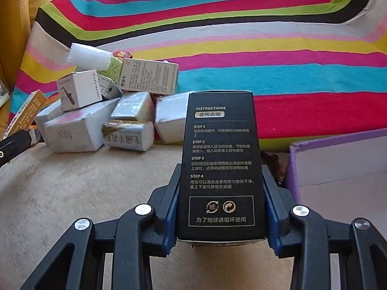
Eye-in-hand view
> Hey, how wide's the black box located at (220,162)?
approx. 3.7 cm
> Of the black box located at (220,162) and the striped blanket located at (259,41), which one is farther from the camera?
the striped blanket
